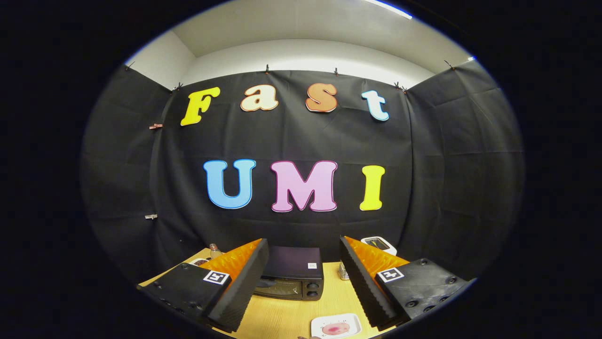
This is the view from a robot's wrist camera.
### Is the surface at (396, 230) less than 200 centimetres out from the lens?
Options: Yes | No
Yes

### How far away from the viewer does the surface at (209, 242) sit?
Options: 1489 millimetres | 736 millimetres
736 millimetres

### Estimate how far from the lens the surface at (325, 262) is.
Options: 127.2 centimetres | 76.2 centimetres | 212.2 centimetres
76.2 centimetres

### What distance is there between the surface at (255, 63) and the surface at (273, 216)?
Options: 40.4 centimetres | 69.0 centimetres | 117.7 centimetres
117.7 centimetres

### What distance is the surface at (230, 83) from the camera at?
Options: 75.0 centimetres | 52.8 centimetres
75.0 centimetres

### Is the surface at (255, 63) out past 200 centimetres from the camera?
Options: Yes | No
No

